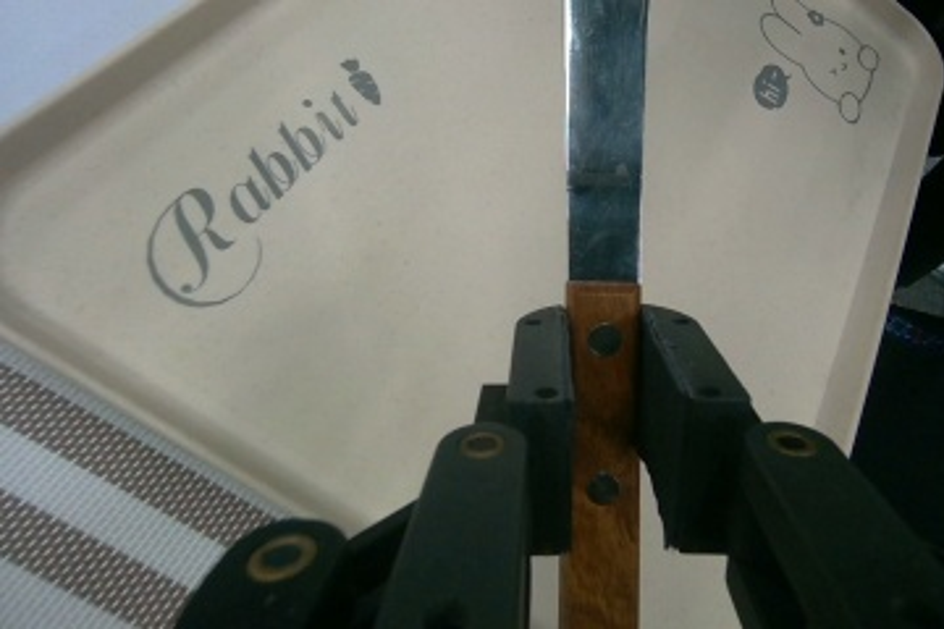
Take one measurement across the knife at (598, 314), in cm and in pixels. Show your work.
Physical size ~ 1.1 cm
Edge pixels: (571, 314), (639, 314)
Size in the image = 639 - 571 = 68 px
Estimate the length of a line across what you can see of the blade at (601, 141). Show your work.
Physical size ~ 1.2 cm
Edge pixels: (567, 141), (641, 141)
Size in the image = 641 - 567 = 74 px
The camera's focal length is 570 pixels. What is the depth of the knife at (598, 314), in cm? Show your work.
Depth = focal length * physical size / size in the image = 570 * 1.1 / 68 = 9.2 cm
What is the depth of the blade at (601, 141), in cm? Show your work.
Depth = focal length * physical size / size in the image = 570 * 1.2 / 74 = 9.2 cm
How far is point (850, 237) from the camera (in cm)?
26.4
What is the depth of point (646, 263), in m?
0.219
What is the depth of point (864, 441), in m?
0.235
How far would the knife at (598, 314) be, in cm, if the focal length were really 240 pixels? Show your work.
Depth = focal length * physical size / size in the image = 240 * 1.1 / 68 = 3.9 cm
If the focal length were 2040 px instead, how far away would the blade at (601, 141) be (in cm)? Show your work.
Depth = focal length * physical size / size in the image = 2040 * 1.2 / 74 = 33.1 cm
